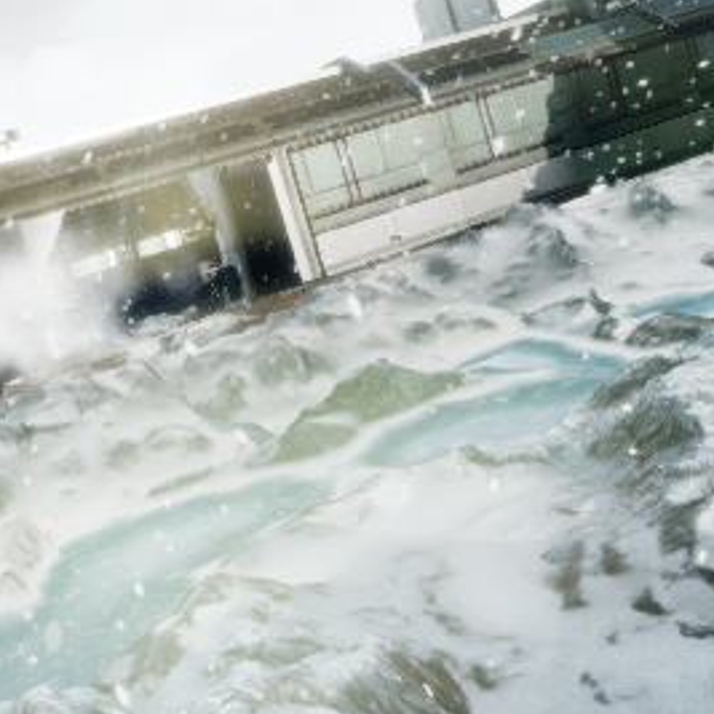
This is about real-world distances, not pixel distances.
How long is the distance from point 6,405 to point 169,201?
11.6m

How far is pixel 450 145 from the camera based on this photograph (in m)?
18.9

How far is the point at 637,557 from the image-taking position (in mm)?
5504

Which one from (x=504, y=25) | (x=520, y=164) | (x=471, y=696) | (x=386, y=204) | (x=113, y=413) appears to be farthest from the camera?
(x=504, y=25)

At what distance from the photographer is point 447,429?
10.3 m

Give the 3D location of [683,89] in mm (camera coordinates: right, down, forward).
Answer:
(7417, -6418, 22073)

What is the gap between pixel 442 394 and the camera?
10.8 metres

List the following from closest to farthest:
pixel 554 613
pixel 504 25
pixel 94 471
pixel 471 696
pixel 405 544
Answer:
1. pixel 471 696
2. pixel 554 613
3. pixel 405 544
4. pixel 94 471
5. pixel 504 25

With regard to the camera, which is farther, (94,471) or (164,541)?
(94,471)

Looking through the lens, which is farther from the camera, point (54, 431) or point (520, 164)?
point (520, 164)

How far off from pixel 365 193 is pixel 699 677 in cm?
1440

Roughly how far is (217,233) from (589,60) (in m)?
10.4

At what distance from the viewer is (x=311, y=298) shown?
1432 cm

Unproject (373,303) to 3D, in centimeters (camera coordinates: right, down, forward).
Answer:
(15, -88, 1405)

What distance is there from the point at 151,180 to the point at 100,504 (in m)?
8.34

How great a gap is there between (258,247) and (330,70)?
6425mm

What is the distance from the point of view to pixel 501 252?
1603cm

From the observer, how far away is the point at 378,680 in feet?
14.3

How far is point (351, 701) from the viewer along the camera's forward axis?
424 cm

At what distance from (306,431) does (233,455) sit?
108cm

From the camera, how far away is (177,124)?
18.6 meters

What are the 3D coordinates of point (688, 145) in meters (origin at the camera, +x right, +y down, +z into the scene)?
(7.52, -5.09, 22.18)

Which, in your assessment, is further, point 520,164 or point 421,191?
point 520,164
